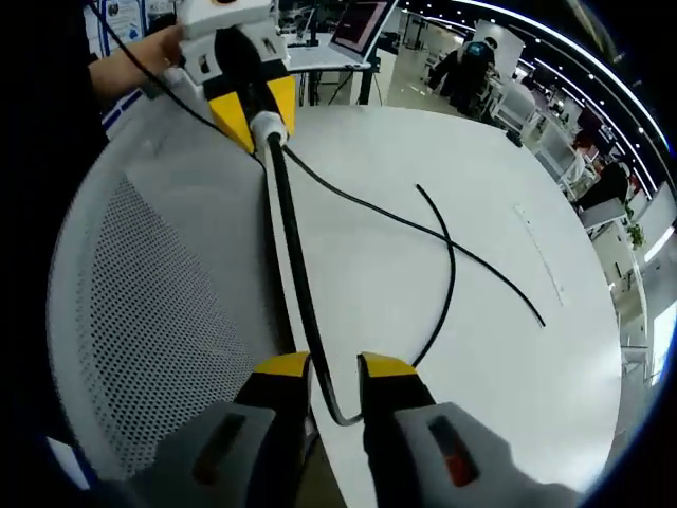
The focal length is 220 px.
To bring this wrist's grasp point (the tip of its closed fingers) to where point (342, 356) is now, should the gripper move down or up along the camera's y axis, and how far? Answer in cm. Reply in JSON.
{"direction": "down", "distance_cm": 5.8}

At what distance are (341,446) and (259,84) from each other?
0.364 meters

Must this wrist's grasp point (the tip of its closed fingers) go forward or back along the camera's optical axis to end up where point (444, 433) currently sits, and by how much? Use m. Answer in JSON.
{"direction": "back", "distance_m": 0.081}

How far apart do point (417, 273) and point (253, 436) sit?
310mm

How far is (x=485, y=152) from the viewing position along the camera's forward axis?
558 millimetres

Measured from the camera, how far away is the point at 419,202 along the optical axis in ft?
1.283

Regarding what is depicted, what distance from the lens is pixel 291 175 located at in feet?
1.280

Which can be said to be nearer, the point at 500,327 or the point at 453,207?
the point at 500,327

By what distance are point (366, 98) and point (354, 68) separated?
0.270m

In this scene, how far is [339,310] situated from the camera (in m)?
0.281

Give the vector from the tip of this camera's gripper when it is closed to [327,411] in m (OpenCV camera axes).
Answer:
(-0.016, 0.118, 0.092)

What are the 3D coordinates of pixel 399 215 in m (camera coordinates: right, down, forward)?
(0.105, -0.072, 0.369)

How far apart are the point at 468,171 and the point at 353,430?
593 millimetres

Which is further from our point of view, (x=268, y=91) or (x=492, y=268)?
(x=492, y=268)

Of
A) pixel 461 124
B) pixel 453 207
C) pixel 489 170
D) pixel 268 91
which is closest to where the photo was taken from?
pixel 268 91

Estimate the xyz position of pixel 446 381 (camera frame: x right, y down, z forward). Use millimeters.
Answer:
(148, 168, 244)

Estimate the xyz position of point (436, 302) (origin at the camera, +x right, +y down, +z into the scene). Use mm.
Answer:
(143, 65, 300)

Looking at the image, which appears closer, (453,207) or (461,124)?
(453,207)

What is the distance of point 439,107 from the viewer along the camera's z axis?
2736 mm

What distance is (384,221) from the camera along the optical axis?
0.359 m

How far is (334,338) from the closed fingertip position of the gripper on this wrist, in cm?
14.3

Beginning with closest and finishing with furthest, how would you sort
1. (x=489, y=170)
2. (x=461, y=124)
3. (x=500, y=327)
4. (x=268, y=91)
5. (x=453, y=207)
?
(x=268, y=91) < (x=500, y=327) < (x=453, y=207) < (x=489, y=170) < (x=461, y=124)

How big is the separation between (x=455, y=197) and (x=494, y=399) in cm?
39.2

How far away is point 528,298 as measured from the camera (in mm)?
317

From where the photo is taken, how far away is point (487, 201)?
42.9cm

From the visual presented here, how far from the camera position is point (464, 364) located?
0.256m
